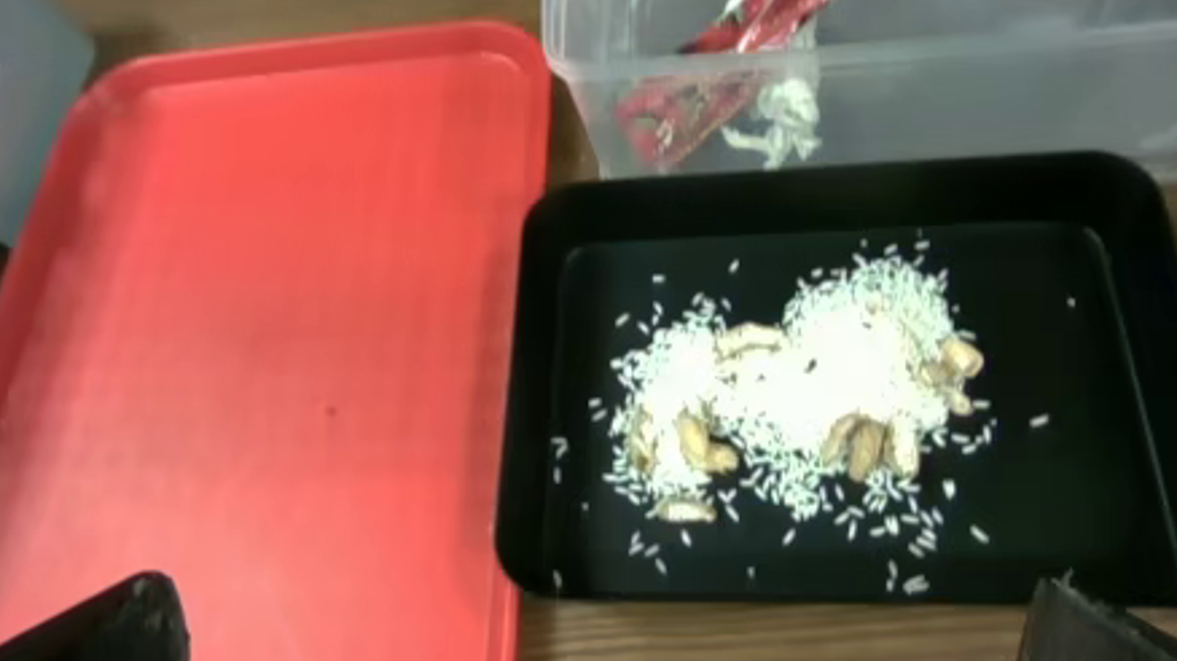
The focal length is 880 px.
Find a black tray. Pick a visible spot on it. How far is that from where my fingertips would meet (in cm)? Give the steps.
Where the fingertips would meet: pixel (599, 619), depth: about 9.5 cm
Black tray: pixel (1103, 493), depth: about 34.2 cm
Forward = object depth - fingertip depth = 34.2 - 9.5 = 24.7 cm
Right of the fingertips: about 19.8 cm
Down from the fingertips: about 4.2 cm
Straight-line distance = sqrt(forward^2 + right^2 + down^2) = sqrt(24.7^2 + 19.8^2 + 4.2^2) = 31.9 cm
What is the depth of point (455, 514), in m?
0.381
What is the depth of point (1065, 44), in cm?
32.1
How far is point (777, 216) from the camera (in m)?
0.409
